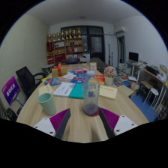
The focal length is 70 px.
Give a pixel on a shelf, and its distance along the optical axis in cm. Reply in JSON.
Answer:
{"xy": [66, 45], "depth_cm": 271.4}

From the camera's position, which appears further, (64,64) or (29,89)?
(64,64)

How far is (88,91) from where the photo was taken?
244 millimetres

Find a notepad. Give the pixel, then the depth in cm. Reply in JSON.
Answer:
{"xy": [109, 91], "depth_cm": 46.1}

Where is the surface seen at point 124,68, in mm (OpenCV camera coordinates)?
(1447, -547, 2026)

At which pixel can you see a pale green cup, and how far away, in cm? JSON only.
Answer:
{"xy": [47, 103], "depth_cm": 25.7}

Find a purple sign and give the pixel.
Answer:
(10,90)

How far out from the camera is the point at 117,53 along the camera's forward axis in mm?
3424

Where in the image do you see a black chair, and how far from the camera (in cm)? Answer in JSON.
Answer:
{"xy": [28, 78], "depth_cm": 109.9}

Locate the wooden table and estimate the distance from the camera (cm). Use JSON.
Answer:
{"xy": [79, 131], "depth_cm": 22.3}

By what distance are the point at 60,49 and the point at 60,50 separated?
3.16 inches

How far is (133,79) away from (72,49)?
289.2 cm

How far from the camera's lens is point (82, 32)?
105.67 inches

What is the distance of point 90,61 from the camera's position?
2.810 meters

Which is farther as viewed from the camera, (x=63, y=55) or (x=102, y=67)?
(x=63, y=55)

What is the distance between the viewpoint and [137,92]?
1532 millimetres

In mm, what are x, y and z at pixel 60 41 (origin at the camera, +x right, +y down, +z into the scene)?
(-1196, -2091, 2601)

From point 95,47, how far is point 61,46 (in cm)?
179.1

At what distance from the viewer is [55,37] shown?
2.424 metres

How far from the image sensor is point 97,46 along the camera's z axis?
3.142 m

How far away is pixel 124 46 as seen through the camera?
106.73 inches

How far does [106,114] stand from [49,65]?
9.221ft

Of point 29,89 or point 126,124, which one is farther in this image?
point 29,89
